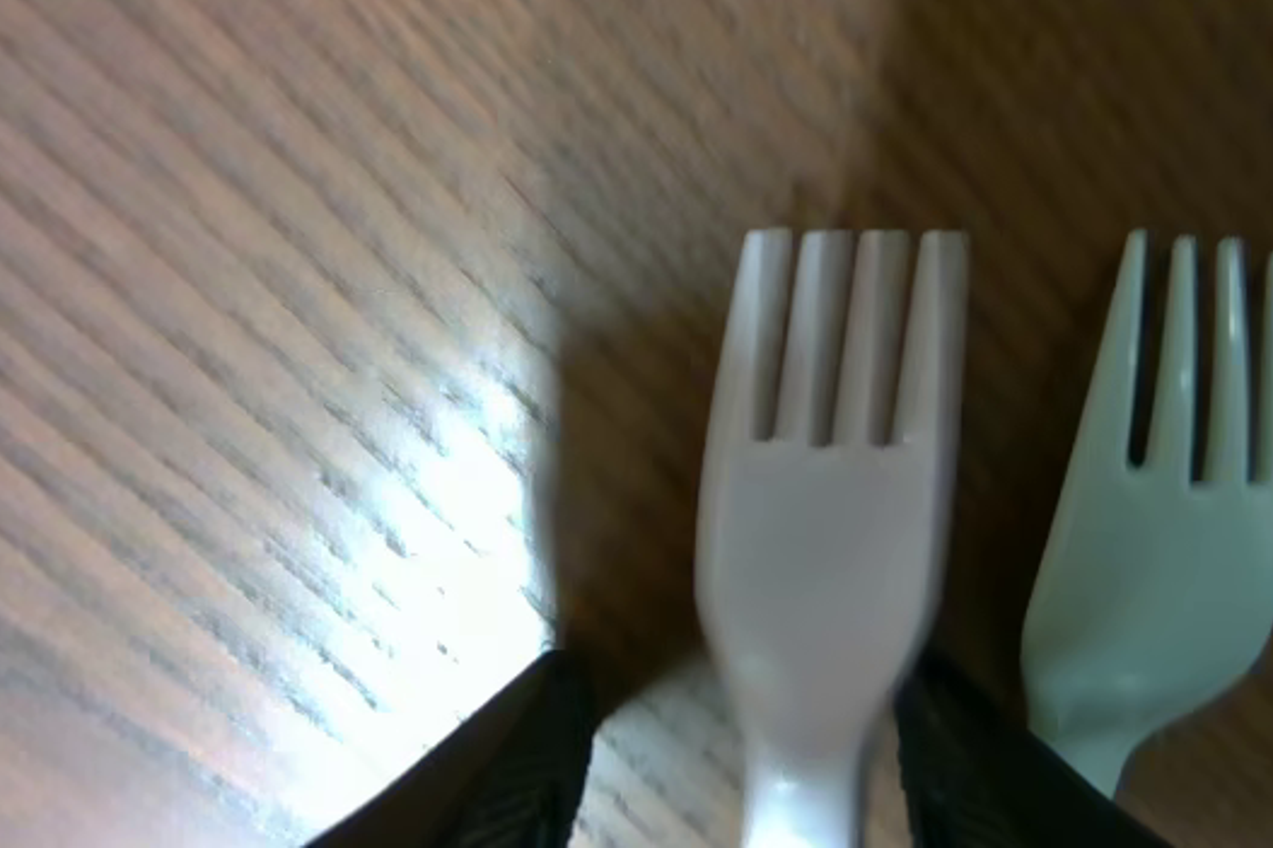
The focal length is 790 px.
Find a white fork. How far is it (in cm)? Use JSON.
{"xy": [829, 465], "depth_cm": 7.9}
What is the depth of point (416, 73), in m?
0.08
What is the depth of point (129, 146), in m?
0.08
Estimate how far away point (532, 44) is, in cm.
7.7
